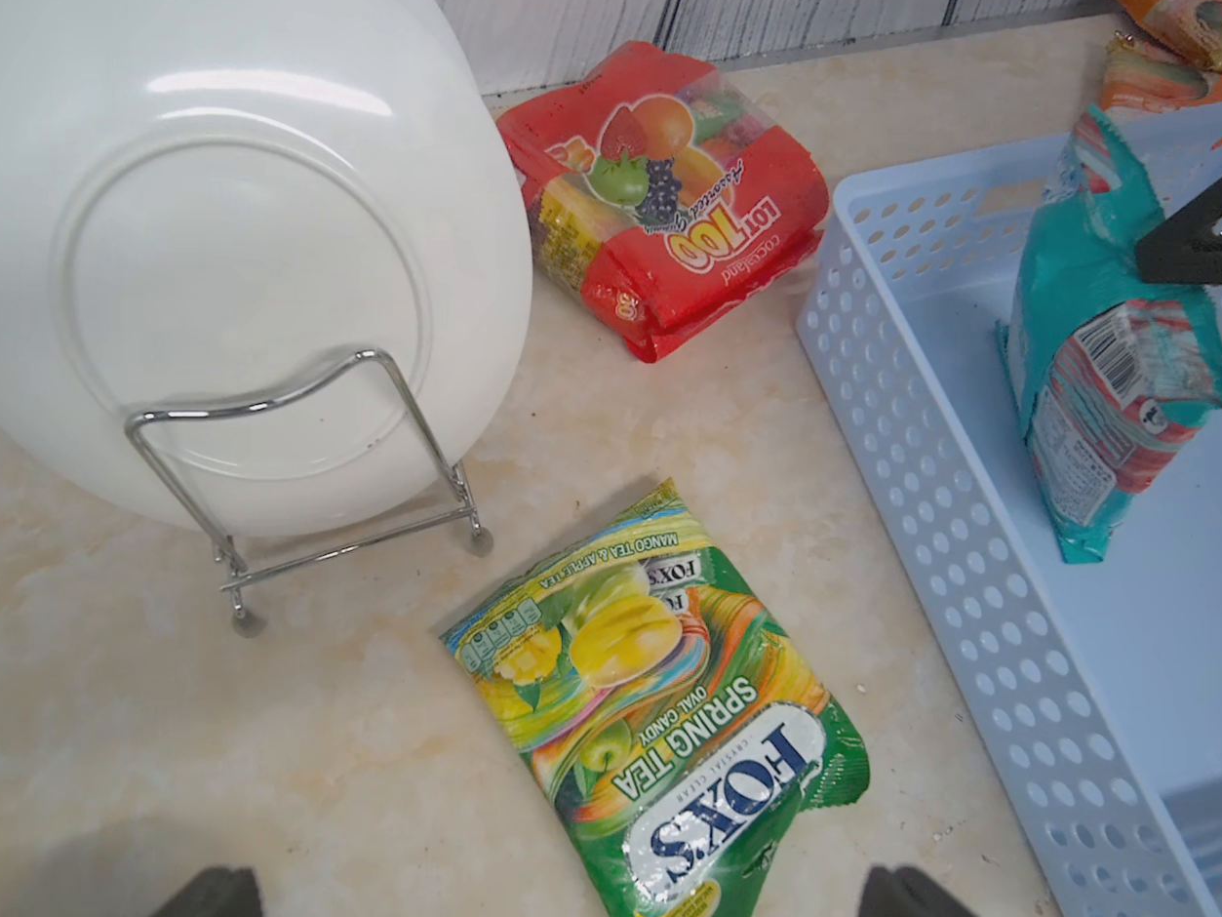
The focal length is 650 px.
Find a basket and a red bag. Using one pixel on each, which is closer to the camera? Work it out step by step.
Basket: at (1210, 689), depth ≈ 30.2 cm
Red bag: at (677, 201), depth ≈ 34.6 cm
Compare the depths: 30.2 < 34.6
Answer: basket
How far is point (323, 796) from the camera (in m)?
0.28
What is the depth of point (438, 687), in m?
0.30
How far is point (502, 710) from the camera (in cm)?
28.3
